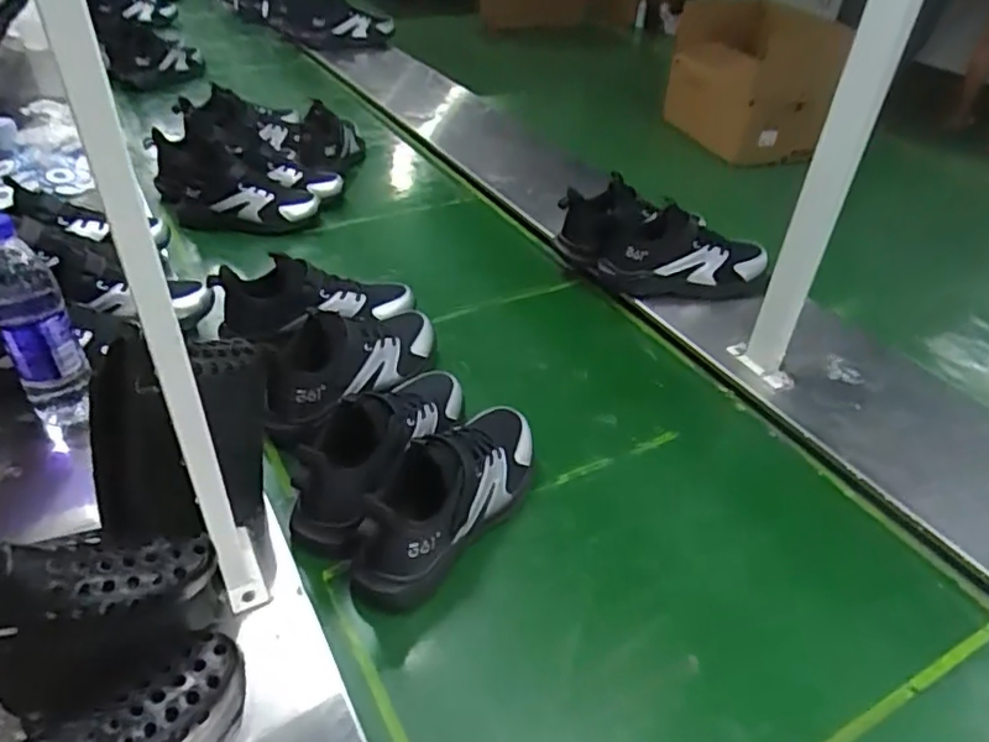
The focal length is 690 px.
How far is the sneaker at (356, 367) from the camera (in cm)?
82.8
